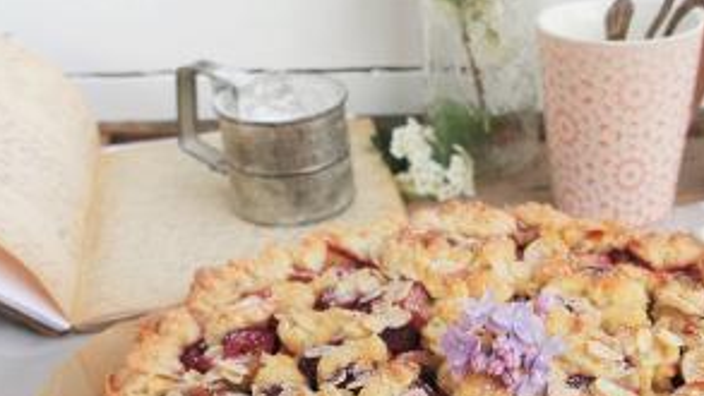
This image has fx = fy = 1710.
The picture puts the book page near 186,224 at a depth of 82 cm.
The camera is separated from the glass jar vase by 84 cm.
